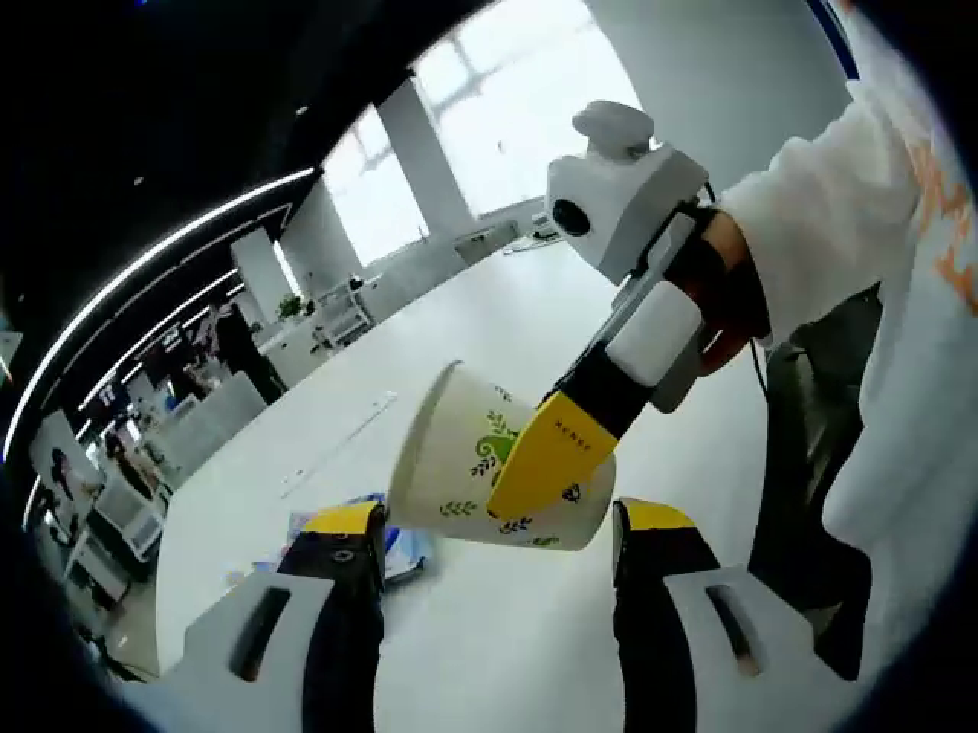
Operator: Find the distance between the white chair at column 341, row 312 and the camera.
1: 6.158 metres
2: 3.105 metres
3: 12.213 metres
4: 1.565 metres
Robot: 2
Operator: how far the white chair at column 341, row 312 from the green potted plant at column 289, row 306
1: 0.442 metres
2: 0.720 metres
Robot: 2
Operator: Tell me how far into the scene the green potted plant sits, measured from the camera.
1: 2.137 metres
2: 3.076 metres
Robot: 2
